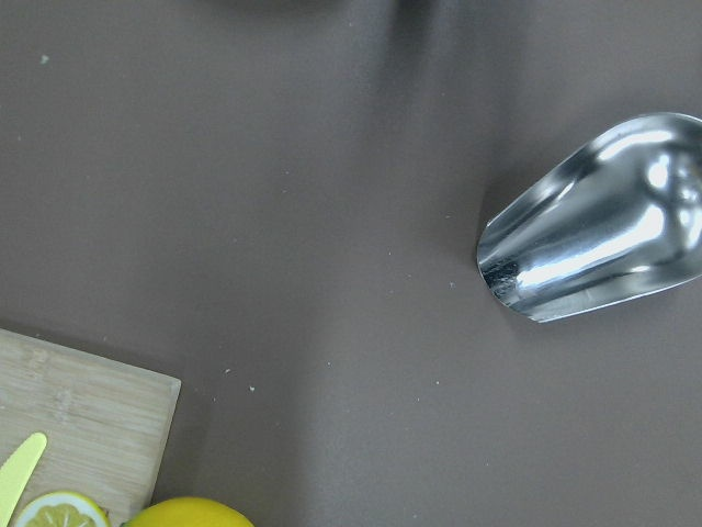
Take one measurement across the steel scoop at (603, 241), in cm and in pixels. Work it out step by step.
Actual size ≈ 9.3 cm
Opposite edges: (577, 150), (620, 301)
Size in the image = √((620 - 577)² + (301 - 150)²) = 157 px
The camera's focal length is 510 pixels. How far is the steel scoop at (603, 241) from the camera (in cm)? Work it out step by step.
Distance from the camera = focal length × actual size / size in the image = 510 × 9.3 / 157 = 30.2 cm
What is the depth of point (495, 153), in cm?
32.2
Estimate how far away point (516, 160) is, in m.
0.32
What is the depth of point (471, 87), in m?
0.32
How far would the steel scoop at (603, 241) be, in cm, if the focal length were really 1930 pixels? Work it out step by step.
Distance from the camera = focal length × actual size / size in the image = 1930 × 9.3 / 157 = 114.3 cm
